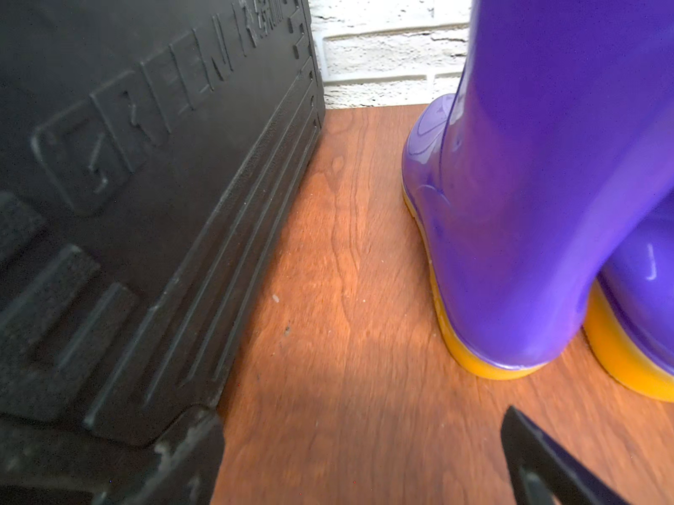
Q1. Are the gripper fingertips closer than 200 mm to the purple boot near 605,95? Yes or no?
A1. yes

